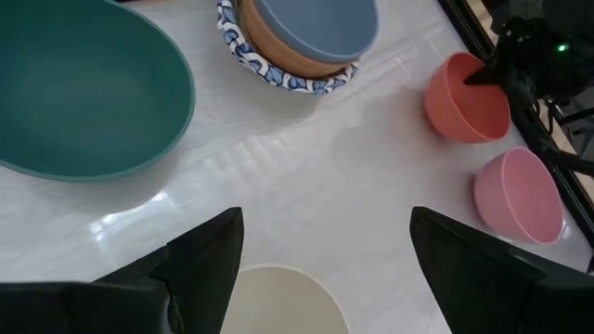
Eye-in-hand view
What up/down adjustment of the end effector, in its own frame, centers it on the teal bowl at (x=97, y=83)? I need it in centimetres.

3.5 up

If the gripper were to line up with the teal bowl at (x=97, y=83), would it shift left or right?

left

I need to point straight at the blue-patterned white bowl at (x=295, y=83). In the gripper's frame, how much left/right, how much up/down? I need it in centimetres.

1.5 left, then 3.0 up

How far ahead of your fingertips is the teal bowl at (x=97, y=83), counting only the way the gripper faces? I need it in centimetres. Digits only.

19.1

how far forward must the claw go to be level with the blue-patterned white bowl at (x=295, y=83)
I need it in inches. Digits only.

9.9

